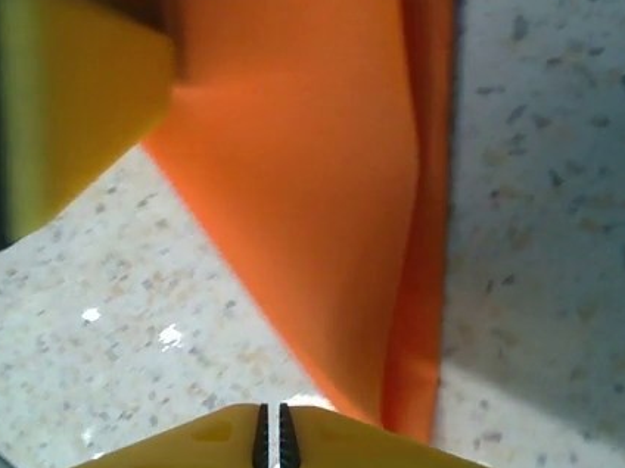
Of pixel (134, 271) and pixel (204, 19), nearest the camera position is pixel (204, 19).
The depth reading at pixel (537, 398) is ten centimetres.
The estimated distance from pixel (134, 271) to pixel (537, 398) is nine centimetres.
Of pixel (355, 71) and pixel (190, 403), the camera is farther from pixel (190, 403).
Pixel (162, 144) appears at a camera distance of twelve centimetres.
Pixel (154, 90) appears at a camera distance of ten centimetres.
